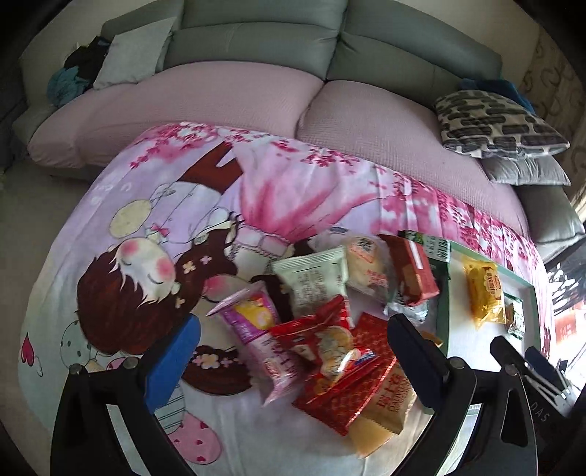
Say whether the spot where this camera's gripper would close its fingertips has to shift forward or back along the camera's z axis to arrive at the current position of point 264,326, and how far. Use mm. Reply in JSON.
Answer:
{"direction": "forward", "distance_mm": 48}

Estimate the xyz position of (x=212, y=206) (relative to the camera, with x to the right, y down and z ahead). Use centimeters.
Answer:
(-9.8, -5.6, 26.1)

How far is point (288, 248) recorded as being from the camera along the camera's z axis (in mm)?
256

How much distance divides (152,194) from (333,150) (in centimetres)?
30.6

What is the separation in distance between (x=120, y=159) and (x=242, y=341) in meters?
0.38

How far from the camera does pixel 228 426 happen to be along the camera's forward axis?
156 mm

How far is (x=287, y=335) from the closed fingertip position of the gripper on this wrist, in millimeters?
55

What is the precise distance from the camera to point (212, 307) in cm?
21.3

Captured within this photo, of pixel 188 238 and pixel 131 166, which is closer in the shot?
pixel 188 238

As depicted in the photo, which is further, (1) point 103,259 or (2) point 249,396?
(1) point 103,259

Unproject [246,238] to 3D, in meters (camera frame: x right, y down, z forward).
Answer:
(-0.052, -0.015, 0.254)

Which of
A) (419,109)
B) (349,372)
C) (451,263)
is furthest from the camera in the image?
(419,109)

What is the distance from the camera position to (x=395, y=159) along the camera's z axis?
39.2cm

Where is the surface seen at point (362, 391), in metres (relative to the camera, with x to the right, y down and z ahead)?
(0.061, 0.121, 0.161)

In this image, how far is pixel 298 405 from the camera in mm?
167

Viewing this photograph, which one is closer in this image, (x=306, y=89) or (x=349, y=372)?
(x=349, y=372)

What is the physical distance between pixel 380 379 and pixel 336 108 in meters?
0.56

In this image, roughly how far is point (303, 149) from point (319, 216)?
14.3 cm

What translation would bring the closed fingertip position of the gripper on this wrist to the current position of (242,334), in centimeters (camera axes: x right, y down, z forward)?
(-4.0, 3.2, 4.1)

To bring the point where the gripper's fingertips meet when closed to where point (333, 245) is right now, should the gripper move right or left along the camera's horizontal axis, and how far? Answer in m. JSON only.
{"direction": "right", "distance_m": 0.041}

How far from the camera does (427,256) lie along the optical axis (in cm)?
23.2

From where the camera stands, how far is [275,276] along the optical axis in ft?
0.78

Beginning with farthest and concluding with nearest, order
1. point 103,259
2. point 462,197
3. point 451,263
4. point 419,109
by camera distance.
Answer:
point 419,109 → point 462,197 → point 451,263 → point 103,259

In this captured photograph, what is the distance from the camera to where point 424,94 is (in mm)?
598

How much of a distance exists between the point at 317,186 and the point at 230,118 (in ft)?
0.90

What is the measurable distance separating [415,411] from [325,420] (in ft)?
0.38

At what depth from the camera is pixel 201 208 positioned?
0.26m
